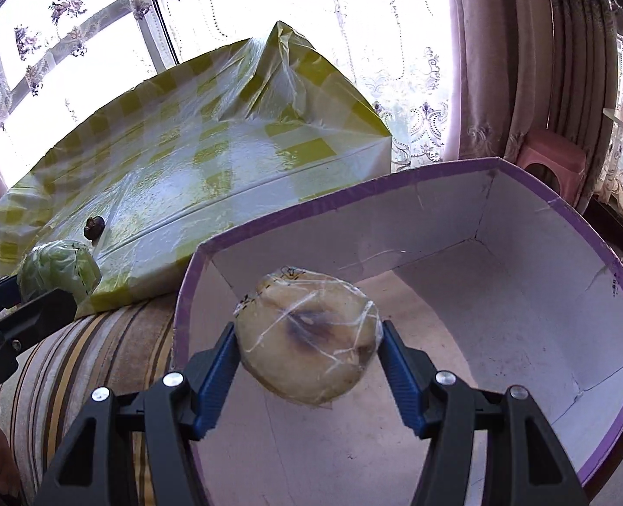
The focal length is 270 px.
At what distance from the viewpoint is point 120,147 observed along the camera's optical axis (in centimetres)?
52.4

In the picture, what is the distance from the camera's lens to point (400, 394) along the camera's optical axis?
8.1 centimetres

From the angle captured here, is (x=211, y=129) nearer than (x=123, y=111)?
Yes

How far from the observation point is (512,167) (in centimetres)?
19.7

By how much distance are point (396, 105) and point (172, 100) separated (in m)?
0.77

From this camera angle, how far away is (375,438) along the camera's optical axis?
0.17 meters

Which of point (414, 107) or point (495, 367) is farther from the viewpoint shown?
point (414, 107)

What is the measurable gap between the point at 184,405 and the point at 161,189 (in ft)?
1.06

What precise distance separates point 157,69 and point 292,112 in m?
0.60

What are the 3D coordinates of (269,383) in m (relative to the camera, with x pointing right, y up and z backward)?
(-0.016, -0.051, -0.094)

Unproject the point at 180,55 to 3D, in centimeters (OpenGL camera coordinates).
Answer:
(-36.6, 56.1, -53.0)

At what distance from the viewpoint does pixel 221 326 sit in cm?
20.0

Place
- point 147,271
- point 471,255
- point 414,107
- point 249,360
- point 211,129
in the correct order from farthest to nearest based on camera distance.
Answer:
1. point 414,107
2. point 211,129
3. point 471,255
4. point 147,271
5. point 249,360

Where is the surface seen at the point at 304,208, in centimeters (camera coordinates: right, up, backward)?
(-0.5, 3.5, -20.6)

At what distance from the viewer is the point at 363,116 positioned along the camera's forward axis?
27.0cm

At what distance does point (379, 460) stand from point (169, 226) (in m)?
0.29

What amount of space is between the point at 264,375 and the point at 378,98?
1.00 m

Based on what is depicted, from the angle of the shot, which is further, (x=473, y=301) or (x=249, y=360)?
(x=473, y=301)

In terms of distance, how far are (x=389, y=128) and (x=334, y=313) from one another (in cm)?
103.2

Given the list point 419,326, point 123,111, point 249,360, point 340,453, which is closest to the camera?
point 249,360

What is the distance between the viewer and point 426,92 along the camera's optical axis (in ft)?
2.68

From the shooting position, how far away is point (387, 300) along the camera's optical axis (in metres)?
0.26

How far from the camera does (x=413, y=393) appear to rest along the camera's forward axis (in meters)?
0.07
